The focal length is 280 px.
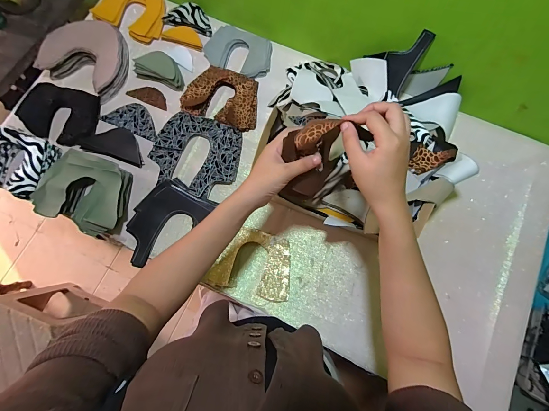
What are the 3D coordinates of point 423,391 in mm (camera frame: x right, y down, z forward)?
(147, 185, 282)

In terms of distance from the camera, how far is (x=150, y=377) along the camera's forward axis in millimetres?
226

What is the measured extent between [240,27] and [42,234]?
1.299 m

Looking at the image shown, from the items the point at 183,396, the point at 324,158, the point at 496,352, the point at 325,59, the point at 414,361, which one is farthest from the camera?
the point at 325,59

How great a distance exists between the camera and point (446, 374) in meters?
0.314

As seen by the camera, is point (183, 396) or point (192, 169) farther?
point (192, 169)

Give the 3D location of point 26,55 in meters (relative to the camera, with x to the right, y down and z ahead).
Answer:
(-0.630, -0.382, 0.724)

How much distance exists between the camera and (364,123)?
323 millimetres

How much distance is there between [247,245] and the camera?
0.592 meters

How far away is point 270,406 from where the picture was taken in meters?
0.228

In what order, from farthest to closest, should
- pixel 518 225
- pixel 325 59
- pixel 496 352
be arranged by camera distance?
pixel 325 59 > pixel 518 225 > pixel 496 352

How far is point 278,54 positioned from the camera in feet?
2.354

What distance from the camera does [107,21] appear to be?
2.319 ft

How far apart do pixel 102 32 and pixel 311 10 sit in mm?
498

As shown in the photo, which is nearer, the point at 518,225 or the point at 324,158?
the point at 324,158

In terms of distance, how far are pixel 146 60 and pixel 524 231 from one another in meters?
0.901

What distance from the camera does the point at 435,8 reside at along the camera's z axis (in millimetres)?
497

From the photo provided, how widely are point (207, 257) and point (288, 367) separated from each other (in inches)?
6.82

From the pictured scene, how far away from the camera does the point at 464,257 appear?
0.581 meters

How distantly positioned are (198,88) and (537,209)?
77.6 cm

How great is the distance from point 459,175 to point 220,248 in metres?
0.422

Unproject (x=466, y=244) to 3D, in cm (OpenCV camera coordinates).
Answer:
(39.7, 8.1, 58.9)

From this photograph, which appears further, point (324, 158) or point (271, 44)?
point (271, 44)
